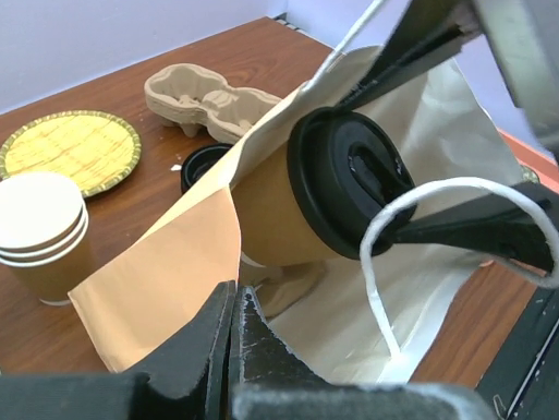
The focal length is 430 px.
Which one is closer up, point column 351, row 76 or point column 101, row 237?
Answer: point column 351, row 76
What depth does the camera see point column 8, row 64 at? Round it.
Answer: 60 centimetres
camera to point column 444, row 251 distance pls
Round it.
Answer: 26 centimetres
How much farther than point column 26, row 219 is point column 511, row 388 from the camera? Round it.
Answer: 7 centimetres
